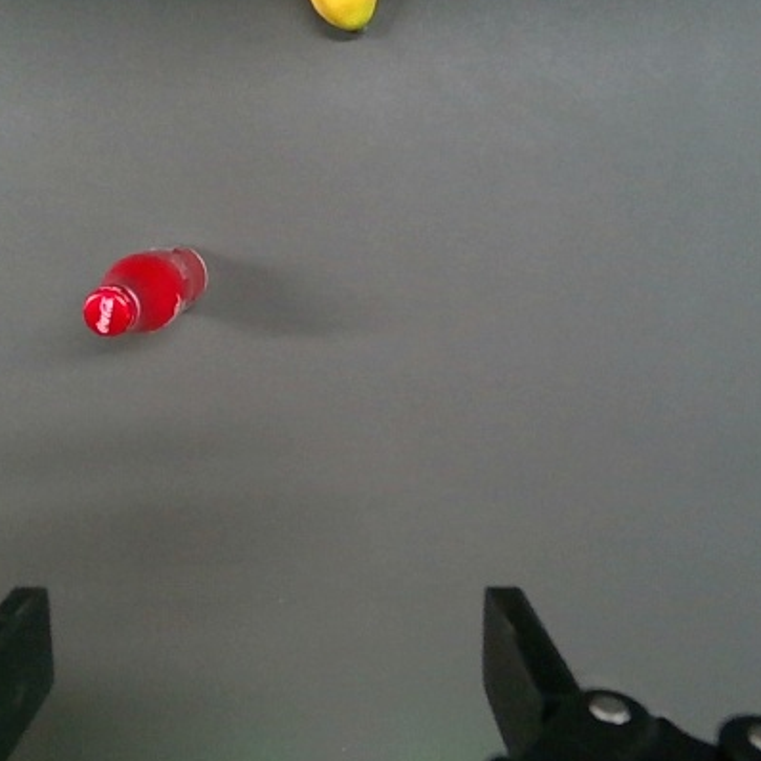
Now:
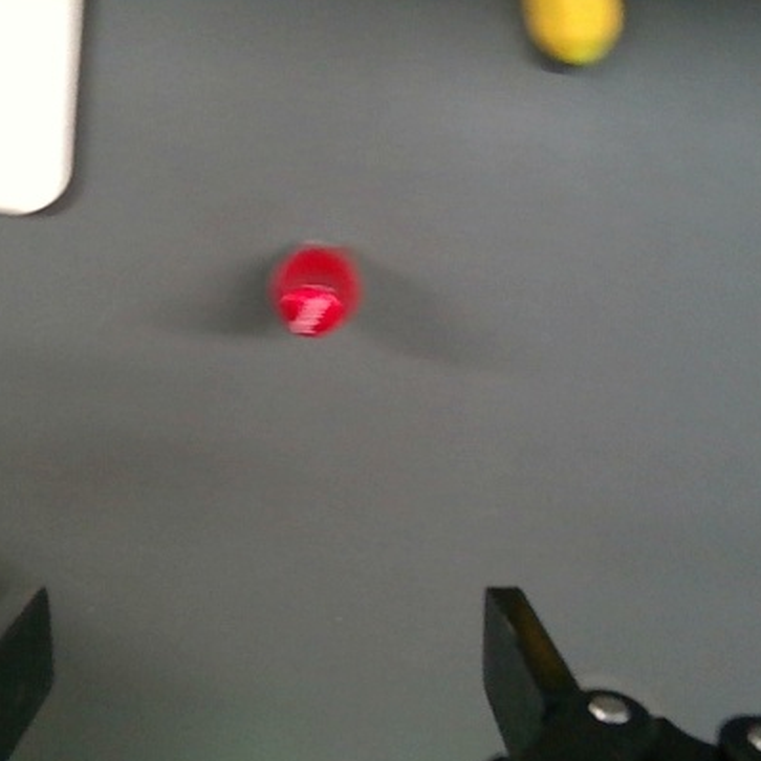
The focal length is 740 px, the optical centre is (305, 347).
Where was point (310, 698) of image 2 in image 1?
[276, 683]
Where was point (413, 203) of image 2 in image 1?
[243, 192]
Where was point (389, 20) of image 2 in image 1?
[174, 30]
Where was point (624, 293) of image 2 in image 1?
[464, 229]
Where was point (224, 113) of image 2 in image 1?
[49, 152]
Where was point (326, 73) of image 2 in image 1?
[130, 93]
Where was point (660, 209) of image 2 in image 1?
[476, 142]
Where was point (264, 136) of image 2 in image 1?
[90, 164]
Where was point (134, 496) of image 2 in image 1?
[61, 524]
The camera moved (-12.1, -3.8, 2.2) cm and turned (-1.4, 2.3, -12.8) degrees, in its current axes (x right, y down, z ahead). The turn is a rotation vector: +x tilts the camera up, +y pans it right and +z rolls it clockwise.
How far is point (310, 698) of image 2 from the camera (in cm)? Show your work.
Match in image 1: (276, 683)
Lens distortion: small
With the camera's turn undone = (276, 683) rotated by (1.4, -2.3, 12.8) degrees = (176, 645)
Parallax in x = 176 - 310 = -134 px
Pixels from centre = 176 - 305 = -129 px
Depth = (focal length * move right - pixels from centre * move ahead) / parallax = (740 * (-12.1) - (-129) * 2.2) / (-134) = (-8954 - (-283.8)) / (-134) = -8670.2 / (-134) = 64.7 cm
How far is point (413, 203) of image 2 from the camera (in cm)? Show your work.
Match in image 1: (243, 192)
Lens distortion: small
With the camera's turn undone = (243, 192) rotated by (1.4, -2.3, 12.8) degrees = (251, 159)
Parallax in x = 251 - 413 = -162 px
Pixels from centre = 251 - 305 = -54 px
Depth = (focal length * move right - pixels from centre * move ahead) / parallax = (740 * (-12.1) - (-54) * 2.2) / (-162) = (-8954 - (-118.8)) / (-162) = -8835.2 / (-162) = 54.5 cm
